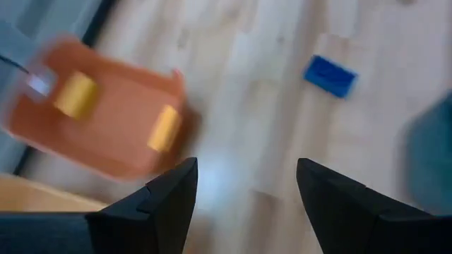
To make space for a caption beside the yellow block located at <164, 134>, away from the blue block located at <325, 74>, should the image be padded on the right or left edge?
Left
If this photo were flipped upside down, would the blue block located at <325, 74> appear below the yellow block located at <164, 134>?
Yes
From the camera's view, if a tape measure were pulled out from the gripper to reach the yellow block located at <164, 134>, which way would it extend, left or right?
Left
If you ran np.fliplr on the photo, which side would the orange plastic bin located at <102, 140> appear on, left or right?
Right
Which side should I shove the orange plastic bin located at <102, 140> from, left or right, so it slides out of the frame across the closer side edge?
Right
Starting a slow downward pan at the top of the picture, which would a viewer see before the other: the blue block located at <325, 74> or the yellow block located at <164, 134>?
The blue block
